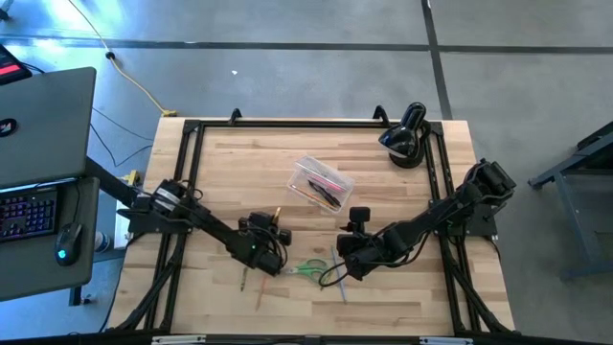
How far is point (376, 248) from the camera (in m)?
0.719
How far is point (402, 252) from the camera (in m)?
0.681
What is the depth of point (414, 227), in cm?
68.3
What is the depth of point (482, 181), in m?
0.688
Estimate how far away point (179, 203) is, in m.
0.682
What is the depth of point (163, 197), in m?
0.673
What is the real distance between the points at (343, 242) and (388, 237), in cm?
13.0
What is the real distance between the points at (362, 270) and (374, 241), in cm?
7.7
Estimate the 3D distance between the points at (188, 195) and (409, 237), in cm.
50.9
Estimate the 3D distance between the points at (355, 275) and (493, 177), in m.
0.379
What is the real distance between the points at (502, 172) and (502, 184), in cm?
3.0
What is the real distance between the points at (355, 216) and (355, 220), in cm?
1.3
